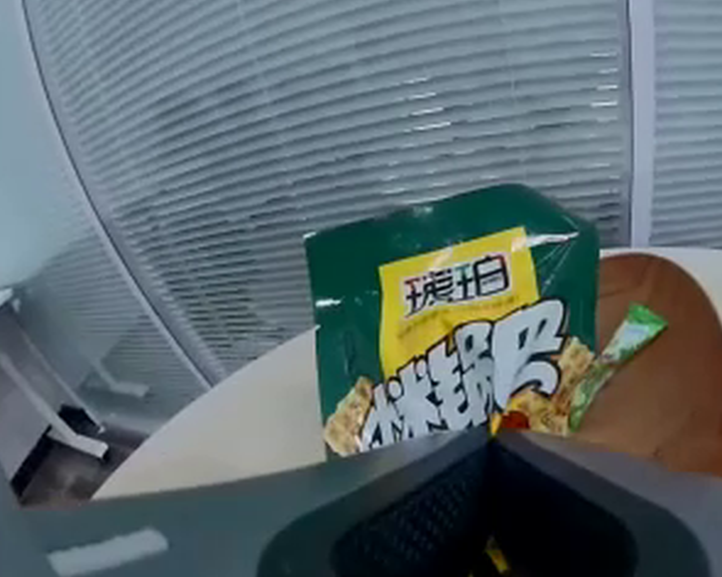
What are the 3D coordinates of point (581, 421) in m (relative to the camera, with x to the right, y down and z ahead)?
(0.144, 0.098, 0.219)

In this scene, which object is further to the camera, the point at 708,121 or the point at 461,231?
the point at 708,121

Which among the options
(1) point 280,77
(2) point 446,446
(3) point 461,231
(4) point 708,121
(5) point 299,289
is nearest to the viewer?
(2) point 446,446

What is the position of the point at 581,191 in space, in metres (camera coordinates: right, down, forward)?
(0.311, -0.141, 0.455)

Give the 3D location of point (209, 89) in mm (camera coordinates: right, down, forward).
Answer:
(-265, -309, 582)

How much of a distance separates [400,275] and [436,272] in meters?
0.018

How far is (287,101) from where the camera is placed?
0.546 m

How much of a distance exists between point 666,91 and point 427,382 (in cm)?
48.7

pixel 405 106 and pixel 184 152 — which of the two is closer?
pixel 405 106

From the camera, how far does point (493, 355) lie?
120mm

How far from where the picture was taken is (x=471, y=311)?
0.127m

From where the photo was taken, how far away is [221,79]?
565mm

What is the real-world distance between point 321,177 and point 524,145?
0.322 meters

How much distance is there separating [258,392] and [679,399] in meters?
0.378

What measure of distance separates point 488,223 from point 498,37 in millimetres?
406

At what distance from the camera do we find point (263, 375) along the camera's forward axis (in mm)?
422

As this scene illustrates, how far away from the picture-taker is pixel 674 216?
40.3 cm

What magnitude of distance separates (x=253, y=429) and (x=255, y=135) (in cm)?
44.7

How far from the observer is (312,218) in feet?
2.157

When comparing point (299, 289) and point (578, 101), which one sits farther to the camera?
point (299, 289)

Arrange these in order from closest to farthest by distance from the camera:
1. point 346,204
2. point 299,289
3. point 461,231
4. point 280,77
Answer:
point 461,231, point 280,77, point 346,204, point 299,289

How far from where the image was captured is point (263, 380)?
414 millimetres

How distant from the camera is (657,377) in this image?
0.612 feet
